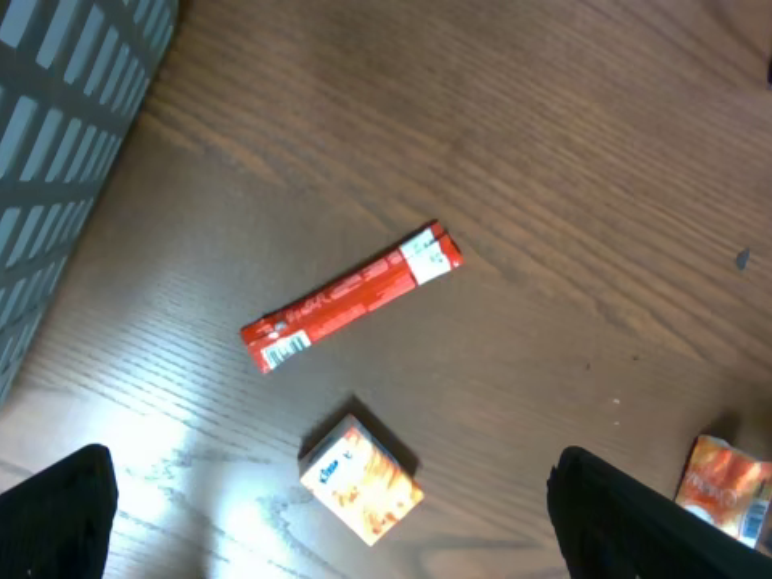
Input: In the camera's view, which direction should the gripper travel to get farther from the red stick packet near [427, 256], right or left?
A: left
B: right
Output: A
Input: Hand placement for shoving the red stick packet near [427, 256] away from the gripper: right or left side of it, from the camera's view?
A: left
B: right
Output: A
